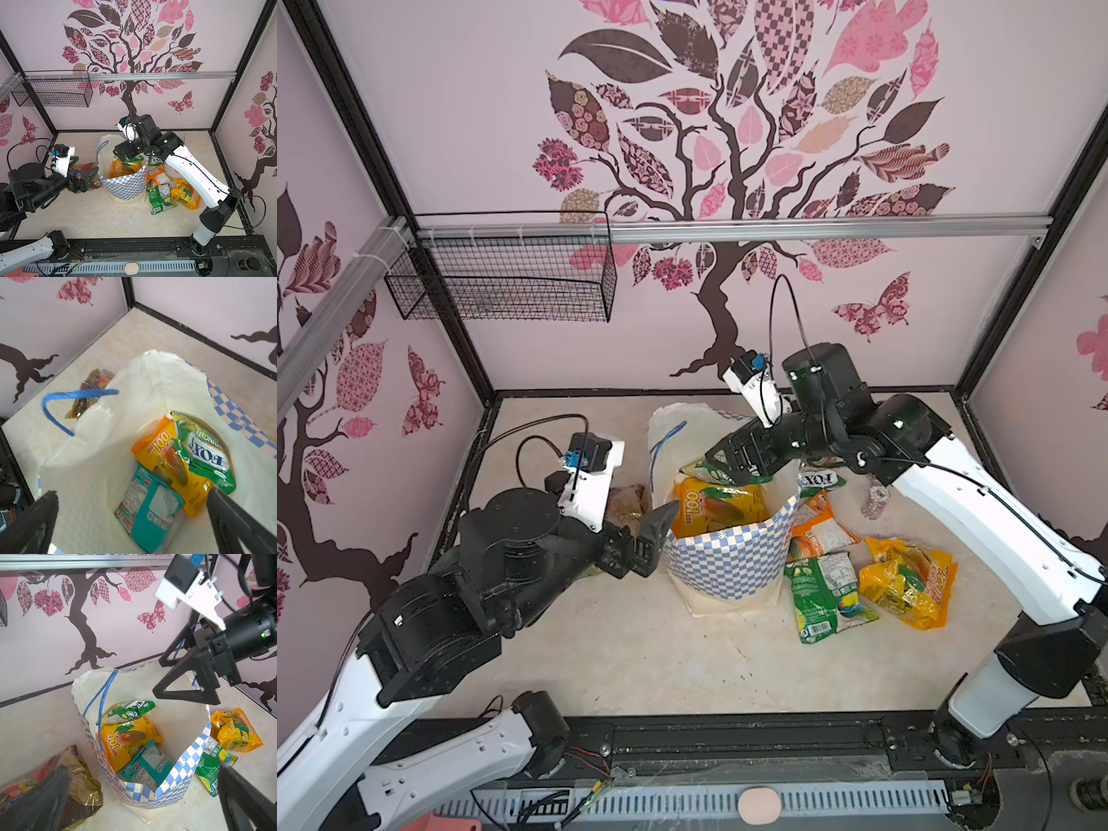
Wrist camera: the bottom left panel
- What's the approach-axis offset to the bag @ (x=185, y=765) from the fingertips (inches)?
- I'd say 3.9 in.
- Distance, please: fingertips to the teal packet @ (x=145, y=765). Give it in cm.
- Roughly 38.8 cm.
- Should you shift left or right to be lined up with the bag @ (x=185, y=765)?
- Right, judging by the image.
